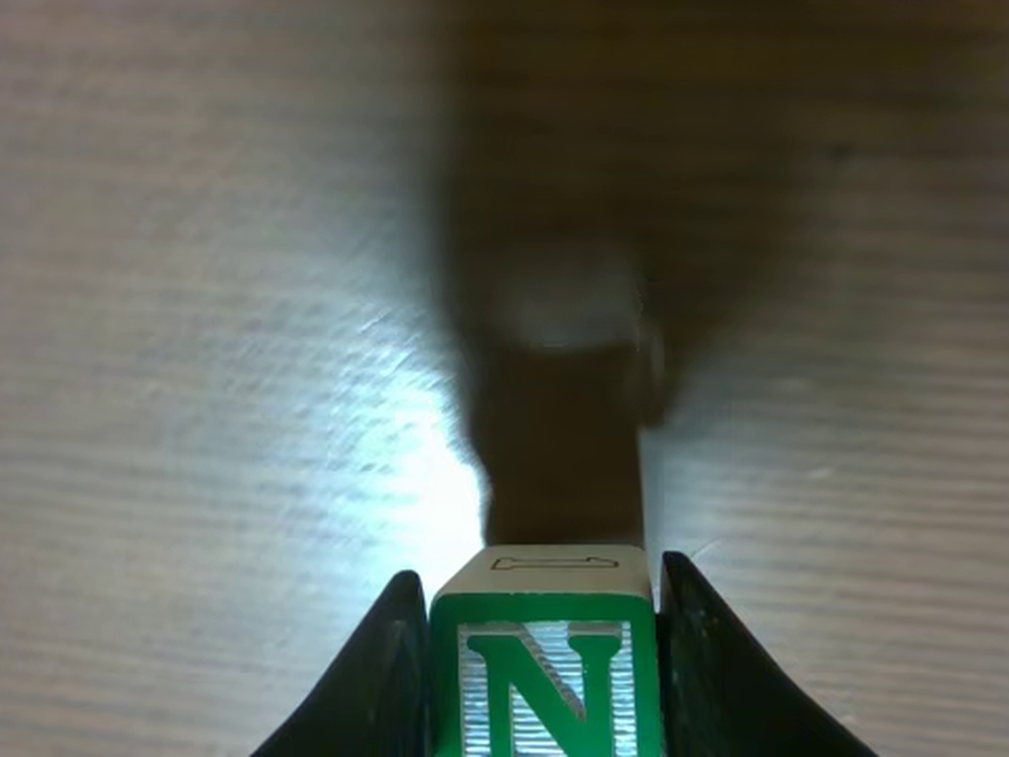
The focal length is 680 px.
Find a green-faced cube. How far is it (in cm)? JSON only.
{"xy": [541, 612], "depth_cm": 7.9}
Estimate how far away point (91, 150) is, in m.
0.101
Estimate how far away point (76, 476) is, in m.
0.123
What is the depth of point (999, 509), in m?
0.115
